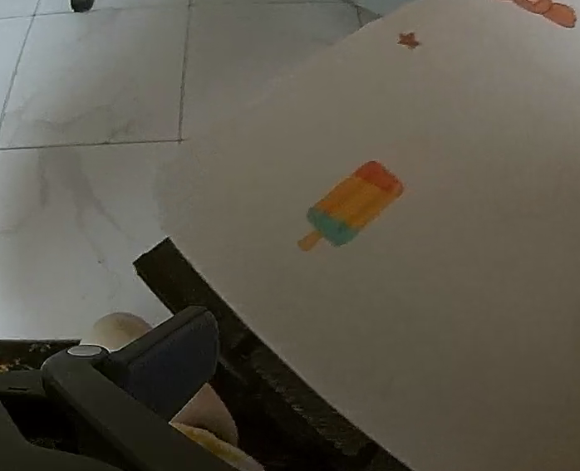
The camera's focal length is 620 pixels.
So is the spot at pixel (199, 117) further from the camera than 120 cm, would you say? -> no
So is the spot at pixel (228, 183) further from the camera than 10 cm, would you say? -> yes
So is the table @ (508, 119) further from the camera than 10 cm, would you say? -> yes
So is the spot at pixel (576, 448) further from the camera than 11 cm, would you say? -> yes
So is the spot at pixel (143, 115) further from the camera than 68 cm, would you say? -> yes
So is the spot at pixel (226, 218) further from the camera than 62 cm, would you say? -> no
